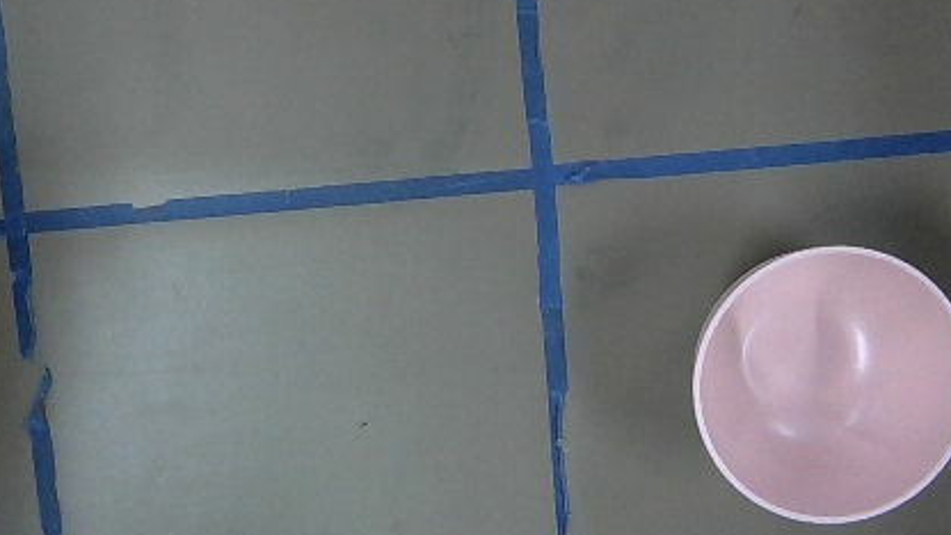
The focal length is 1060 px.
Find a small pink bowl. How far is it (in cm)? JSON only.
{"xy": [835, 378], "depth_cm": 50.1}
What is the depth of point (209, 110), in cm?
48.9
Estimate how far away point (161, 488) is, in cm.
50.0
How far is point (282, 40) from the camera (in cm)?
48.8
